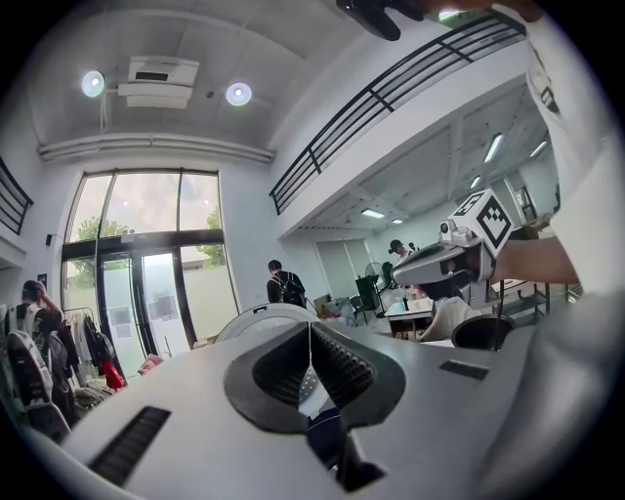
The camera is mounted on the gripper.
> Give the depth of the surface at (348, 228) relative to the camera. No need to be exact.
~213 in.
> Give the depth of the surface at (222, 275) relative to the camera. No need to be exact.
~106 in.
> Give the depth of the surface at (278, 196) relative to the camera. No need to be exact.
~142 in.
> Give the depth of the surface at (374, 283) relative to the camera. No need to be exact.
~155 in.
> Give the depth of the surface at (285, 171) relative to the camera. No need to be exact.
~134 in.
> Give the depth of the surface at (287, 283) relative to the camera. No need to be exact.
~74 in.
